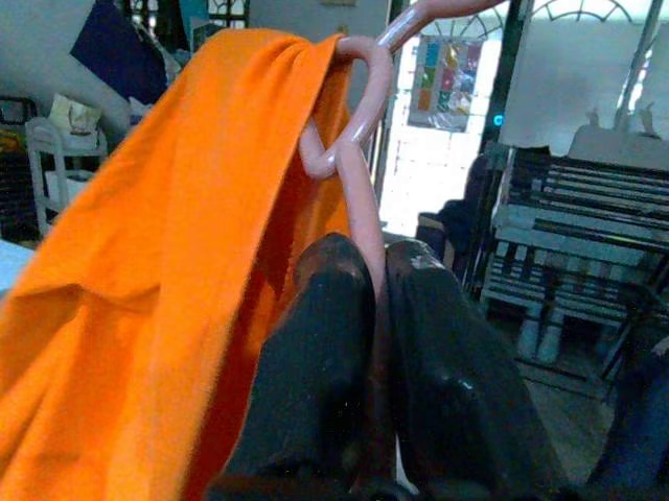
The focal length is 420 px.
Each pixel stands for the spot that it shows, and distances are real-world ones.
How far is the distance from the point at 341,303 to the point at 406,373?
15 millimetres

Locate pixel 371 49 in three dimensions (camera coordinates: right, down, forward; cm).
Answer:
(1.0, -5.2, 11.1)

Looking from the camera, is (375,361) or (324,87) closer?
(375,361)

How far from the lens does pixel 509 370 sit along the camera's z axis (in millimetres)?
62

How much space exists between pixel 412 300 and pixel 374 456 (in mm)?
27

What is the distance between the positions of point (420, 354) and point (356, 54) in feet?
0.296

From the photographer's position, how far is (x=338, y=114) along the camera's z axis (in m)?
0.123

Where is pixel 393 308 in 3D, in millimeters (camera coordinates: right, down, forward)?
(11, 11, 75)

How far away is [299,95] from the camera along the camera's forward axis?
0.397 feet

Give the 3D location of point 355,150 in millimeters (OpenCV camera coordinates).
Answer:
(5, -23, 102)

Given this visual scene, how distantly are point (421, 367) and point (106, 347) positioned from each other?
14.9 cm

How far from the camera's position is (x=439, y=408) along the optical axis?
5.9 centimetres

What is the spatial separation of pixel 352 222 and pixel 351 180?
1.1cm

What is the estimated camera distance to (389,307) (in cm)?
7.9

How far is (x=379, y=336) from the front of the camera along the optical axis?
0.079 meters

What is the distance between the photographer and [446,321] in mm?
65

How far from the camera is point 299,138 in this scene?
0.390ft

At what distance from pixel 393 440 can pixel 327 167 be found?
0.211 ft

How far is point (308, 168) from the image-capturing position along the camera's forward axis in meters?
0.110

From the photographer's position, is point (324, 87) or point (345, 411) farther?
point (324, 87)
